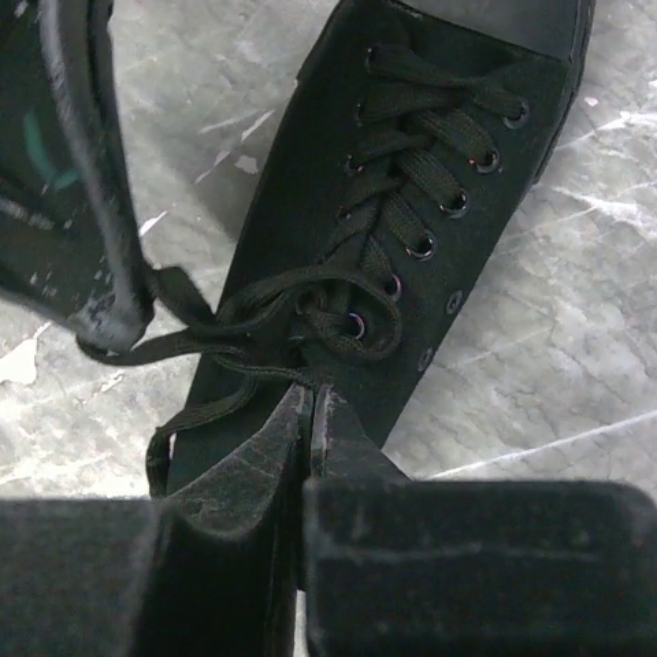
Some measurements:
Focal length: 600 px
Prompt: how much further forward from fingertips to the loose knot at [300, 310]
Round it. Reply in plain English.
Response: 3 centimetres forward.

